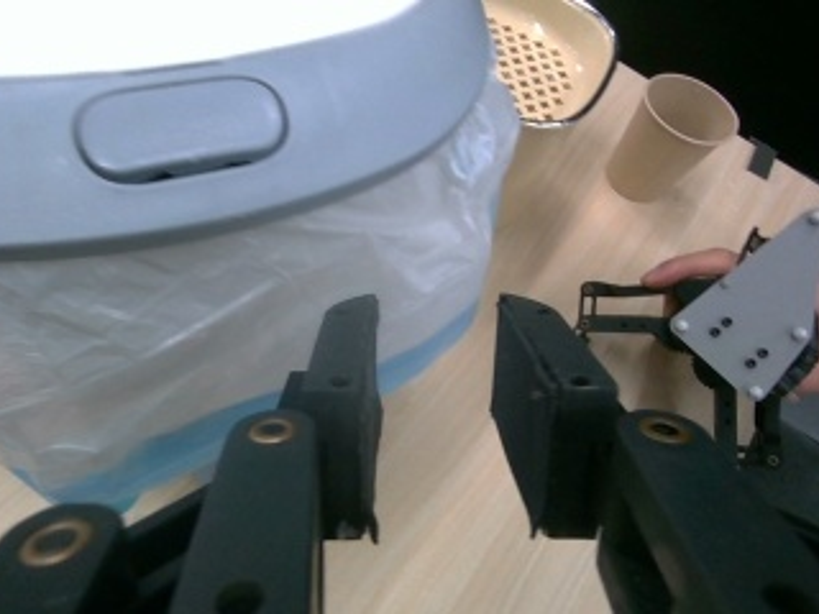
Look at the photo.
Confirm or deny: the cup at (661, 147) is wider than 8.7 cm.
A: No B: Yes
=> A
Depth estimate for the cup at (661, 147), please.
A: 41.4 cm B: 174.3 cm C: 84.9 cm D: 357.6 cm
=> A
